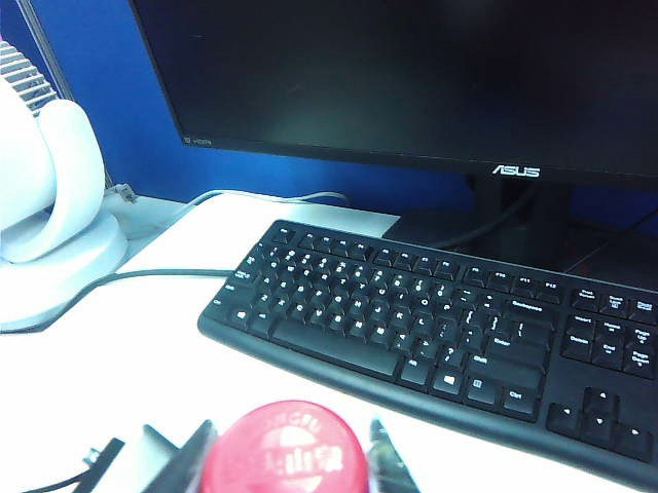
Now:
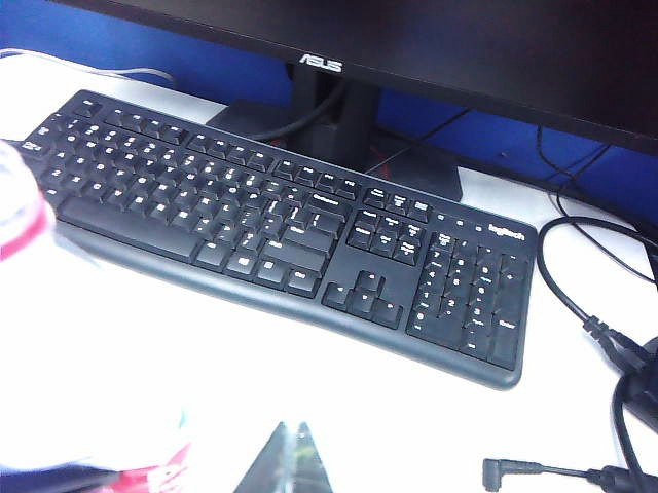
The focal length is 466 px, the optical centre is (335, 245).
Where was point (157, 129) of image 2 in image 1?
[345, 248]
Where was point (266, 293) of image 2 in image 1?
[480, 416]
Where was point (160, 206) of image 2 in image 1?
[358, 324]
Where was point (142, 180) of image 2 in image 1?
[338, 298]
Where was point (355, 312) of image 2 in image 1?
[591, 440]
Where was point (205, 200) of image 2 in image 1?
[399, 315]
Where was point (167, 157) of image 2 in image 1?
[357, 274]
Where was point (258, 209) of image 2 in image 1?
[454, 320]
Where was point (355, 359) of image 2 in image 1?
out of view
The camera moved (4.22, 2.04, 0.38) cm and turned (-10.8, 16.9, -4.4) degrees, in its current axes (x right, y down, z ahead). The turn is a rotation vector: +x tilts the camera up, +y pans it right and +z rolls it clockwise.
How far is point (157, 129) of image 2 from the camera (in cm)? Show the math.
Match in image 1: (345, 248)
Lens distortion: small
With the camera's turn undone = (345, 248) rotated by (10.8, -16.9, 4.4) degrees = (206, 152)
Parallax in x = 206 − 157 = 49 px
Pixels from centre = 206 − 335 = -129 px
Depth = (focal length × move right − pixels from centre × move ahead) ÷ parallax = (466 × 4.22 − (-129) × 0.38) ÷ 49 = (1966.52 − (-49.02)) ÷ 49 = 2015.54 ÷ 49 = 41.1 cm
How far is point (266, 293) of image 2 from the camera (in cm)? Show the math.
Match in image 1: (480, 416)
Lens distortion: small
With the camera's turn undone = (480, 416) rotated by (10.8, -16.9, 4.4) degrees = (325, 321)
Parallax in x = 325 − 266 = 59 px
Pixels from centre = 325 − 335 = -10 px
Depth = (focal length × move right − pixels from centre × move ahead) ÷ parallax = (466 × 4.22 − (-10) × 0.38) ÷ 59 = (1966.52 − (-3.8)) ÷ 59 = 1970.32 ÷ 59 = 33.4 cm
